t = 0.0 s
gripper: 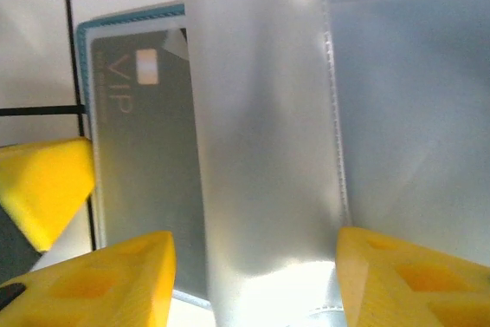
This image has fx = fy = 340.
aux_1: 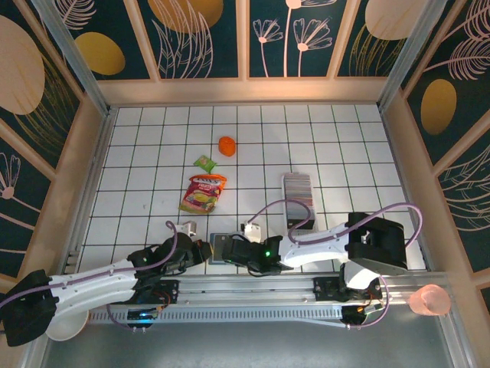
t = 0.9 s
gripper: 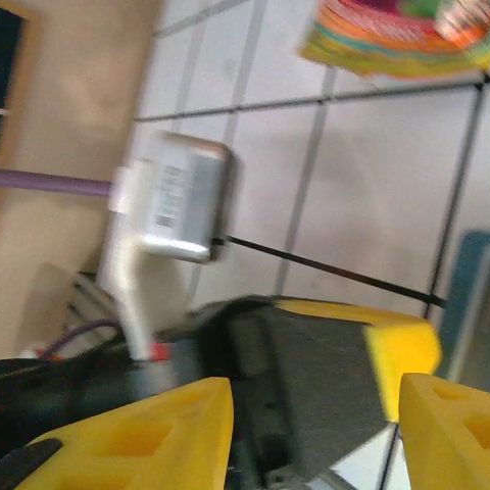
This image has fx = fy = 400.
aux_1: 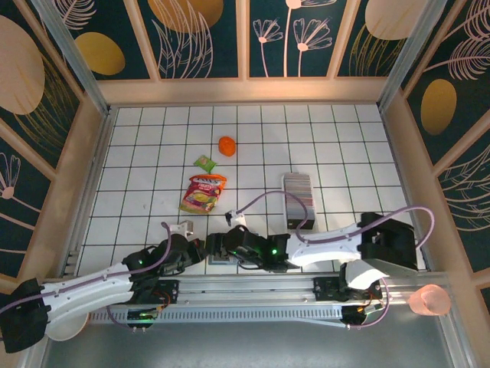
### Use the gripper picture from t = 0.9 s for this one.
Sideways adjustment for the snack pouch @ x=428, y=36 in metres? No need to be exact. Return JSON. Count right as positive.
{"right_m": 0.05}

